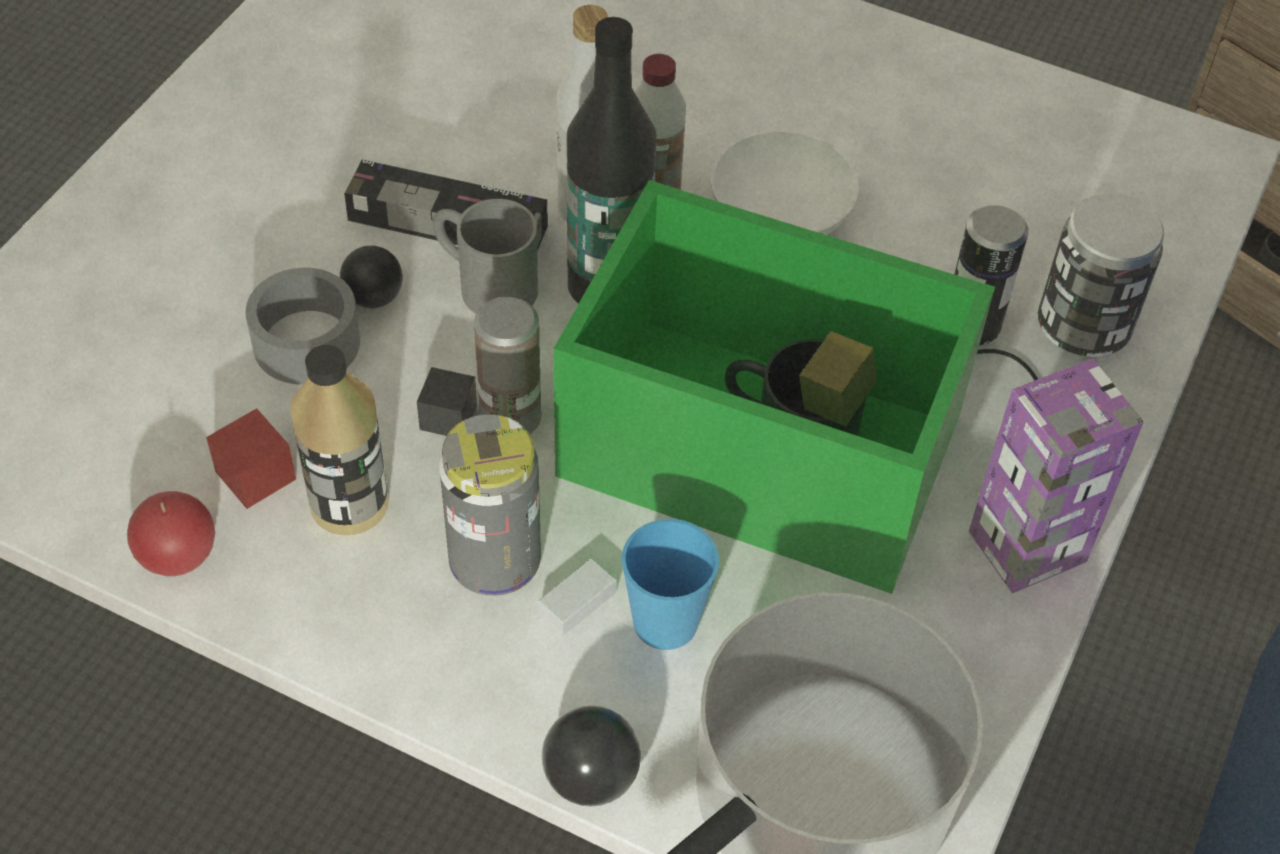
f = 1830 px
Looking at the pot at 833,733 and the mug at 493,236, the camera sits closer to the pot.
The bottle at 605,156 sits 5ft from the camera.
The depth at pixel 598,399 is 5ft.
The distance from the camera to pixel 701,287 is 5ft.
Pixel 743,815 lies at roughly 4ft from the camera.
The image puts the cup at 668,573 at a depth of 5ft.
